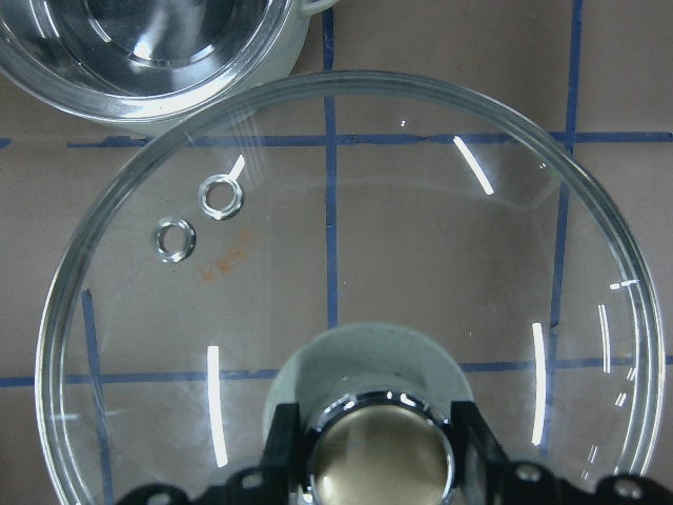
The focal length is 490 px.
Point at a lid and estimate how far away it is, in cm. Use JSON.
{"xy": [319, 202], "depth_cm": 48.2}
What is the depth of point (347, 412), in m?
0.135
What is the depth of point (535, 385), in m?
0.527
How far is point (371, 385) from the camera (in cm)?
14.3
